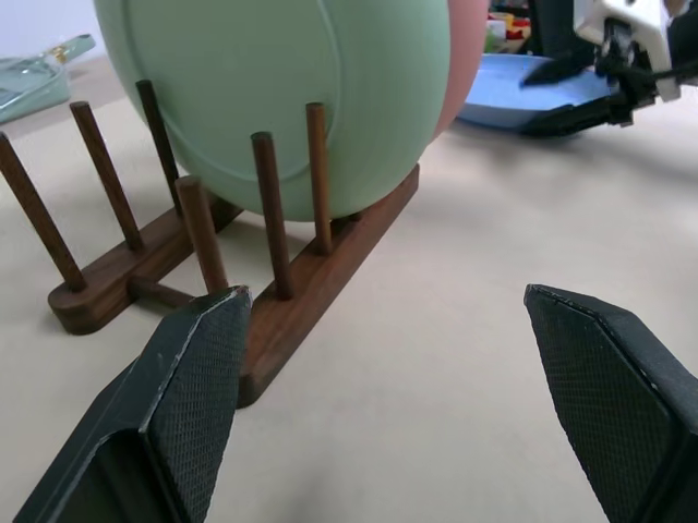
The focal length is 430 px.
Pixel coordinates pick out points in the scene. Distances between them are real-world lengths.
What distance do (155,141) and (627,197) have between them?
0.31m

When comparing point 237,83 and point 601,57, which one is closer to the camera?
point 237,83

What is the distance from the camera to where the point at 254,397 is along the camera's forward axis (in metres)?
0.18

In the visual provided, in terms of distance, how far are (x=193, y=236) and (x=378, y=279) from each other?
11.8 cm

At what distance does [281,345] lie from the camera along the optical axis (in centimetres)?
18.8

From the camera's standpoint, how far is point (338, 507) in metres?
0.14

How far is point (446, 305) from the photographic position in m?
0.22

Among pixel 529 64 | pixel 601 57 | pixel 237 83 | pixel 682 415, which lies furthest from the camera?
pixel 529 64

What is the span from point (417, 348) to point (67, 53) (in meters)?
0.59

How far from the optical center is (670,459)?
59 mm

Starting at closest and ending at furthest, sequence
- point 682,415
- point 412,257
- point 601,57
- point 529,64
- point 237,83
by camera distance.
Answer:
1. point 682,415
2. point 237,83
3. point 412,257
4. point 601,57
5. point 529,64

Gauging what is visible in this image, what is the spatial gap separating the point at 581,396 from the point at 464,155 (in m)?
0.31

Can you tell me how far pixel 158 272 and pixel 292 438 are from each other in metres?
0.13

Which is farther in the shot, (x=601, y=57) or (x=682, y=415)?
(x=601, y=57)

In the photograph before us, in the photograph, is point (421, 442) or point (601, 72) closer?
point (421, 442)

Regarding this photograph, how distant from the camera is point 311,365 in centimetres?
19.4

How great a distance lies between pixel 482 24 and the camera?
219 mm

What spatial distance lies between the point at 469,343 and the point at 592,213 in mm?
158

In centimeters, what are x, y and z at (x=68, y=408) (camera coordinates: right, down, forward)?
(-11.6, 6.0, 17.7)

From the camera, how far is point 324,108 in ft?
0.61

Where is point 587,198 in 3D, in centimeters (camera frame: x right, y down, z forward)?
(16.9, -4.5, 30.6)

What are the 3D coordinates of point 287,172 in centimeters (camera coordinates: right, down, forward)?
(-3.1, -4.6, 22.1)

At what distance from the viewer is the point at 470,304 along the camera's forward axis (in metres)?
0.22
